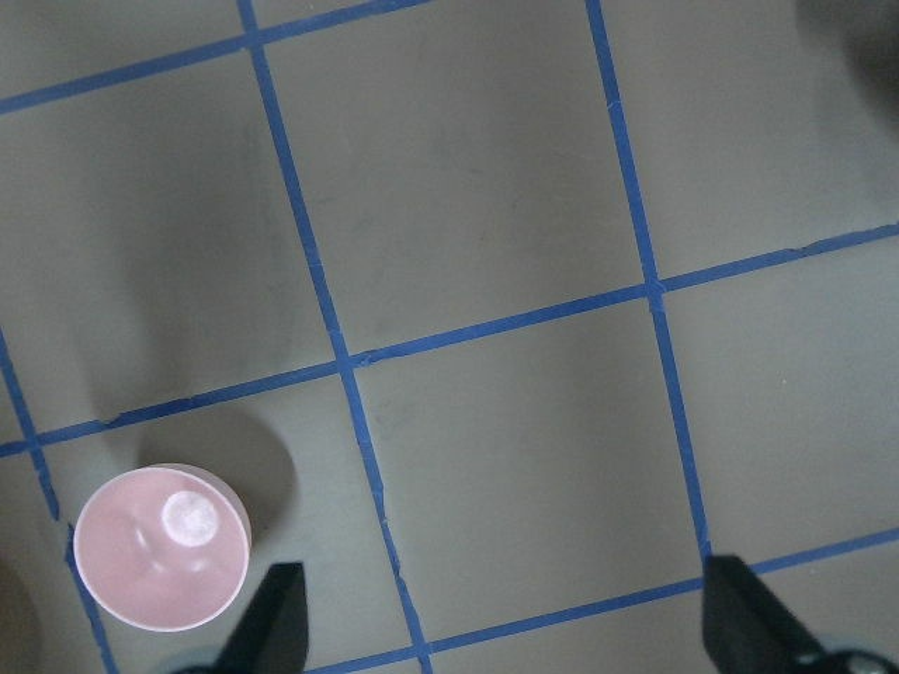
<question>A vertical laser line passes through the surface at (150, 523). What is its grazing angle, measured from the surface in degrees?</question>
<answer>86°</answer>
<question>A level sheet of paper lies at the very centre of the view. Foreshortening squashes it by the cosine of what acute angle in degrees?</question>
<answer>8°</answer>
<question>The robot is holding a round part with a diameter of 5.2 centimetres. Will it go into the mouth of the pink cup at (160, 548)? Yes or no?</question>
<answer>yes</answer>
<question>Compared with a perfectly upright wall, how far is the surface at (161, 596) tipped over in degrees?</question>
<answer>14°</answer>
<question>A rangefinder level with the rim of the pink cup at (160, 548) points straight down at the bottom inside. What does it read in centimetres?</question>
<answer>5.4 centimetres</answer>
